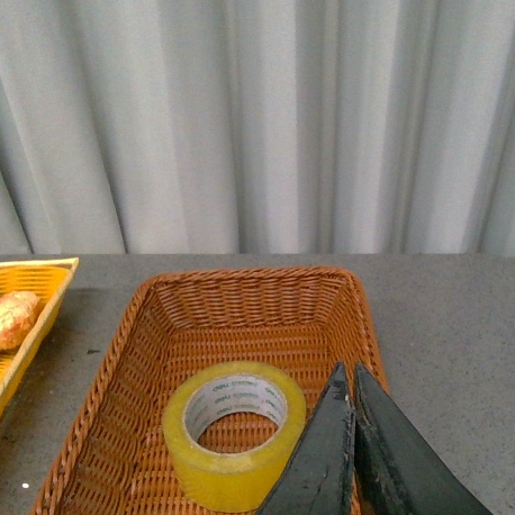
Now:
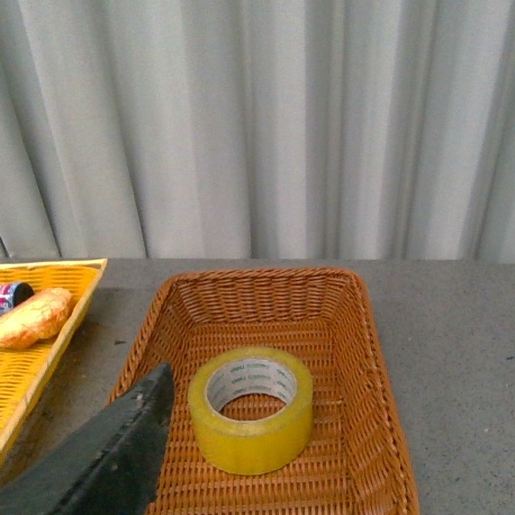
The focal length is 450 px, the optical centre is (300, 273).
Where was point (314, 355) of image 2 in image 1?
[307, 366]
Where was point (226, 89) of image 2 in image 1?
[208, 68]
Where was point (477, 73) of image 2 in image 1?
[485, 50]
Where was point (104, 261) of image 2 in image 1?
[75, 260]
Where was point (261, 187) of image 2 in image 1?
[249, 176]
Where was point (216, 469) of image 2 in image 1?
[196, 505]
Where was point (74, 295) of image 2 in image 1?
[42, 298]
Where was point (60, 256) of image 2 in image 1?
[31, 253]
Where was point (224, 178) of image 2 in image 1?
[207, 167]
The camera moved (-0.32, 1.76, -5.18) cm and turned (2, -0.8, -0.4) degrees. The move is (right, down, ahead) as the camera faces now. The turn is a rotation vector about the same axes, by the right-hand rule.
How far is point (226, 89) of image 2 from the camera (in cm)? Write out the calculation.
Match in image 1: (208, 68)
Lens distortion: small
Corrected for the turn = (208, 68) rotated by (-2, 0.8, 0.4) degrees = (217, 87)
Shift in x = 217 - 226 = -9 px, too small to triangulate
Estimated depth: about 59.9 cm
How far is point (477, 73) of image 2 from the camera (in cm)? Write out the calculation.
Match in image 1: (485, 50)
Lens distortion: small
Corrected for the turn = (485, 50) rotated by (-2, 0.8, 0.4) degrees = (491, 69)
Shift in x = 491 - 477 = 14 px
Pixels from centre = 491 - 300 = 191 px
Depth = (focal length * move right - pixels from centre * move ahead) / shift = (450 * (-0.32) - 191 * (-5.18)) / 14 = (-144 - (-989.38)) / 14 = 845.38 / 14 = 60.4 cm
